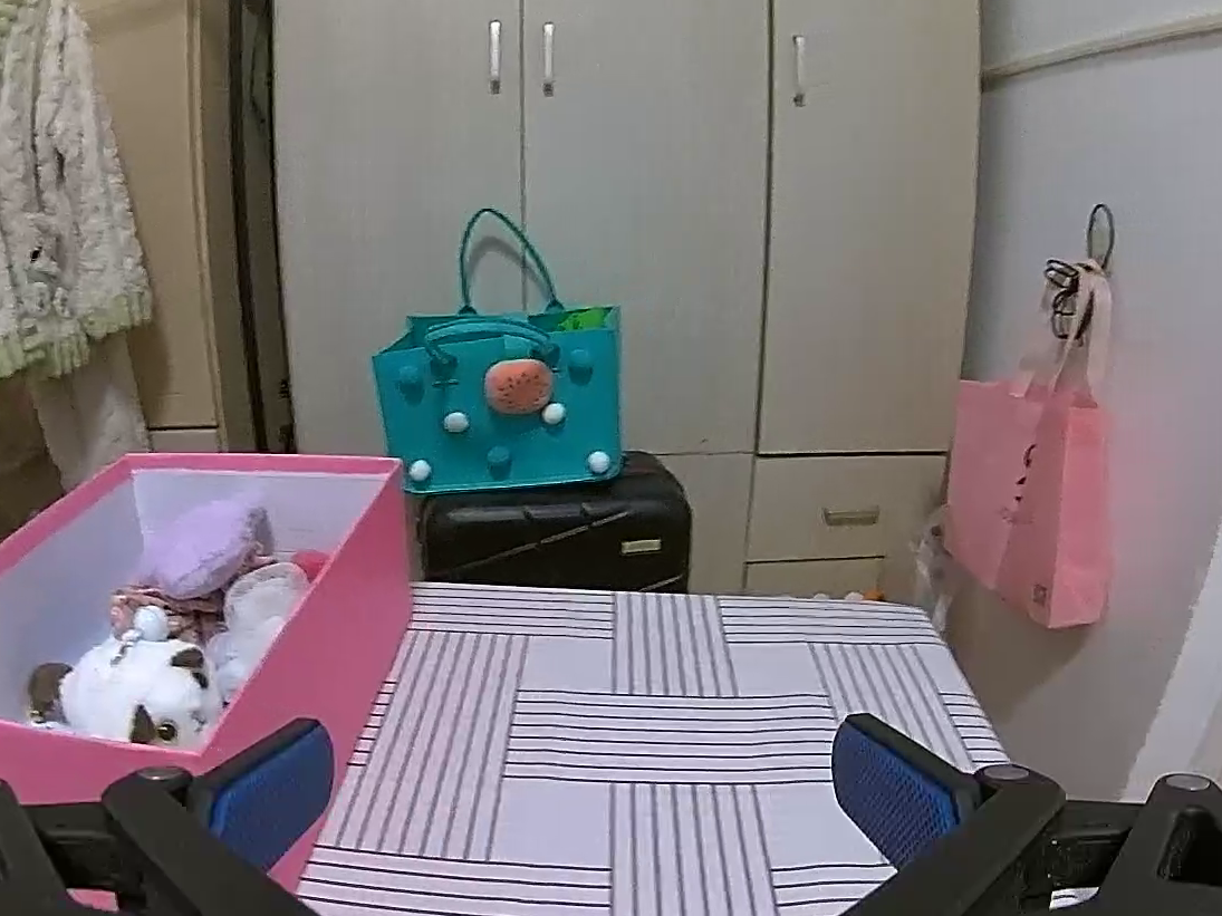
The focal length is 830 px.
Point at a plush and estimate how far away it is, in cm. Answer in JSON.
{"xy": [142, 688], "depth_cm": 34.9}
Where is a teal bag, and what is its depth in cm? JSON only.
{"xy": [499, 387], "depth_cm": 97.6}
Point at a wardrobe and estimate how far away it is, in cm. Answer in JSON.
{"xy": [627, 103], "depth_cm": 104.7}
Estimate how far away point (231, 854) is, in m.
0.070
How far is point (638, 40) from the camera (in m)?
1.008
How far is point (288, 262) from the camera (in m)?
1.097
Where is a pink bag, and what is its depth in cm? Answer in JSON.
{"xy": [1029, 510], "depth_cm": 92.3}
